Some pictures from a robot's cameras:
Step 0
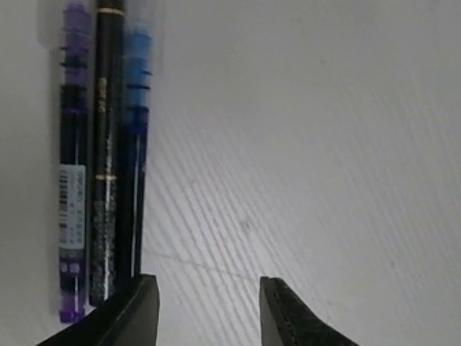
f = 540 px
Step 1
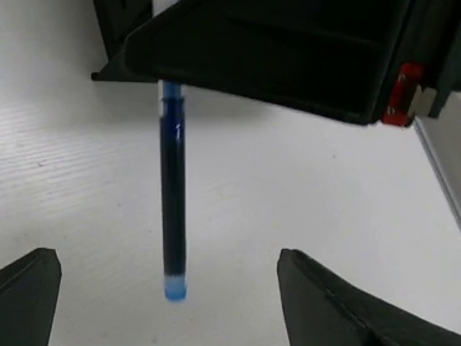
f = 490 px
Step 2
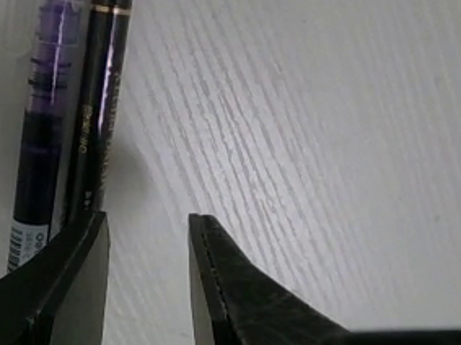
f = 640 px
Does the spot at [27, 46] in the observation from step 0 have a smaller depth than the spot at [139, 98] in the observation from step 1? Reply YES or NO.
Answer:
YES
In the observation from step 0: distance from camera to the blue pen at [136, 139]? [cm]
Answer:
20.2 cm
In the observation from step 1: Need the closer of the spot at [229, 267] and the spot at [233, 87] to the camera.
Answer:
the spot at [233, 87]
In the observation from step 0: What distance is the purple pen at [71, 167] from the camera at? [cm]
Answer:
19.3 cm
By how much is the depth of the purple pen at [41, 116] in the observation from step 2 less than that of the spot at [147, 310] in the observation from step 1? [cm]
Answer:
16.0 cm
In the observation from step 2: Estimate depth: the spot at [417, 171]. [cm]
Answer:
19.6 cm
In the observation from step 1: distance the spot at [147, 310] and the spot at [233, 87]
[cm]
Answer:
19.5 cm
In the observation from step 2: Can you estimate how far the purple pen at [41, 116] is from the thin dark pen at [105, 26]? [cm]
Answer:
2.6 cm
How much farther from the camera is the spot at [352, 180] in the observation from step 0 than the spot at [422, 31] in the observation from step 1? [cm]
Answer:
9.3 cm
